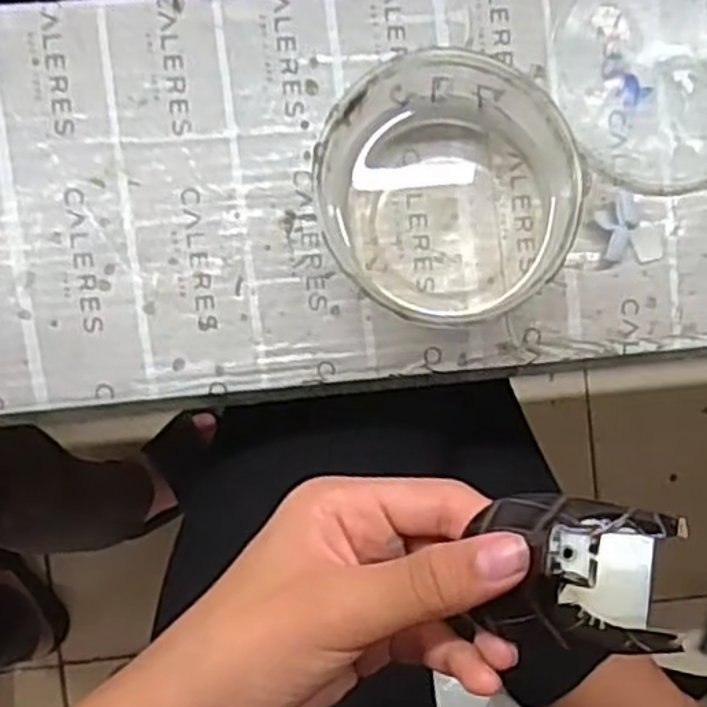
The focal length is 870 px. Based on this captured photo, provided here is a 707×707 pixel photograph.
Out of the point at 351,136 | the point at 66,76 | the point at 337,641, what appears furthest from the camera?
the point at 66,76

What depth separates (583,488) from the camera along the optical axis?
4.255ft

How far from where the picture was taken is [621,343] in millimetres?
456

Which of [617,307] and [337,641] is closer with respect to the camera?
[337,641]

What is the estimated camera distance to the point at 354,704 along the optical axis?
0.526 m

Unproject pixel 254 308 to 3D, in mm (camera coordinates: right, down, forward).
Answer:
(-47, -18, 469)

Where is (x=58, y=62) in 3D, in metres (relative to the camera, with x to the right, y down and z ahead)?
(-0.138, -0.134, 0.494)

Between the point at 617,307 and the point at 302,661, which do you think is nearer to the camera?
the point at 302,661

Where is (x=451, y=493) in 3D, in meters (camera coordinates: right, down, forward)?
(0.033, 0.047, 0.287)

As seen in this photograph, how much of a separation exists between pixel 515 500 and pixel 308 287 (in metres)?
0.218

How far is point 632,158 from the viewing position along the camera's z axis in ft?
1.534

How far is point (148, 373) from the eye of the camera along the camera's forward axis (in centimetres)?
46.9

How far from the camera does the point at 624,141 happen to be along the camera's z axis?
46.9 cm

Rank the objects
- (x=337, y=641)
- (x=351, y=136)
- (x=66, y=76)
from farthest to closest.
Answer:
(x=66, y=76), (x=351, y=136), (x=337, y=641)

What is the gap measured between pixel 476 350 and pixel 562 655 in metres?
0.226

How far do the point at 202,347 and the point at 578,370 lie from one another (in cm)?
92.1

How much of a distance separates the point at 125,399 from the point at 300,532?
21.4 centimetres

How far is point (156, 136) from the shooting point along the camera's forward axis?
0.485 meters

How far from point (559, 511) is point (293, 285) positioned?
0.234m

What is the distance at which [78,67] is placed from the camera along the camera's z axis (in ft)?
1.617

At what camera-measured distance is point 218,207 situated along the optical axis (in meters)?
0.476

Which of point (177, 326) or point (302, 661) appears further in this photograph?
point (177, 326)

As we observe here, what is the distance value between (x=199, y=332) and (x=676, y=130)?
0.267 metres
